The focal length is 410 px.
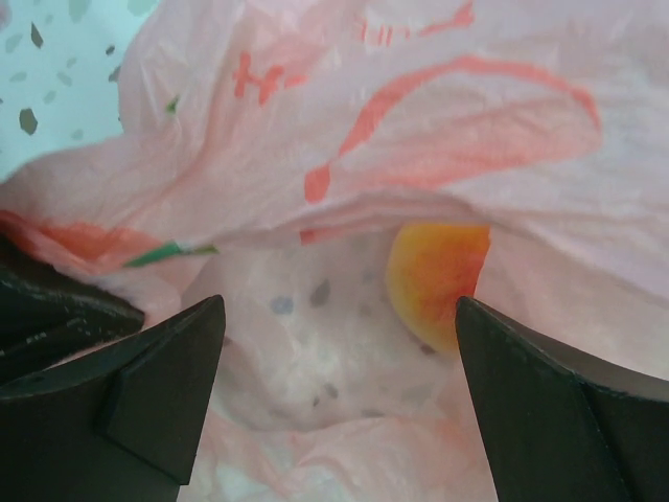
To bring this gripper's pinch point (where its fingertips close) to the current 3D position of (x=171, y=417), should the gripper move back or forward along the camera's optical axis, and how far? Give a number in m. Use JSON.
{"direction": "back", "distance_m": 0.046}

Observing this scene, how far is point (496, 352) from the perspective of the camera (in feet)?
0.358

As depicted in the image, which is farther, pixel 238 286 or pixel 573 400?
pixel 238 286

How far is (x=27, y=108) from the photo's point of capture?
285 millimetres

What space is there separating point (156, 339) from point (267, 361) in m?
0.163

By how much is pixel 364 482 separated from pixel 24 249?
21.4 centimetres

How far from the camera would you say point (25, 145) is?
285 millimetres

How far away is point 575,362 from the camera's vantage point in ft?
0.281

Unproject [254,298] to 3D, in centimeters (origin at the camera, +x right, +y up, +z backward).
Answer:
(-5.5, -2.6, -25.8)

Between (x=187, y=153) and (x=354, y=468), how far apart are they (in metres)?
0.207

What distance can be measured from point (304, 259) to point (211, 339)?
0.401ft

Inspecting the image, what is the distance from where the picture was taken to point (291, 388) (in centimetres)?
25.4

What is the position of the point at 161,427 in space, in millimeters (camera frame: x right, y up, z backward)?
(-44, -41, -98)

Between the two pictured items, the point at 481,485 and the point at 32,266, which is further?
the point at 481,485

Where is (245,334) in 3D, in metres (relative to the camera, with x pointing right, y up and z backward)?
(-0.062, -0.048, -0.259)

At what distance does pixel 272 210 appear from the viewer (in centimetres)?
12.6

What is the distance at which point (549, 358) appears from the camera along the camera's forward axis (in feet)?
0.289

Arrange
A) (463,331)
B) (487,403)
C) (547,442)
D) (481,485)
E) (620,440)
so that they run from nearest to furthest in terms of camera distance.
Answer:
(620,440)
(547,442)
(487,403)
(463,331)
(481,485)

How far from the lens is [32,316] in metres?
0.137

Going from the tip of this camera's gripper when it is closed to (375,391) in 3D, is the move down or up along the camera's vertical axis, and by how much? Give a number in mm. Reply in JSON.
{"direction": "down", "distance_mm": 62}

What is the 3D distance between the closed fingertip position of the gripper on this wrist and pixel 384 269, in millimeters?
98

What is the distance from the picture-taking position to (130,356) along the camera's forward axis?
89 millimetres

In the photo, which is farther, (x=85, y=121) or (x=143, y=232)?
(x=85, y=121)

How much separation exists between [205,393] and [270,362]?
0.427 ft

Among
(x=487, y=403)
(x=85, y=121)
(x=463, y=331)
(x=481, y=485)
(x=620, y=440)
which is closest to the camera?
(x=620, y=440)

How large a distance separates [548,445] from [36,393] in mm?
92

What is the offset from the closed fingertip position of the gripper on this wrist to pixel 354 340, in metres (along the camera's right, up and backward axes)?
(0.009, -0.032, -0.097)
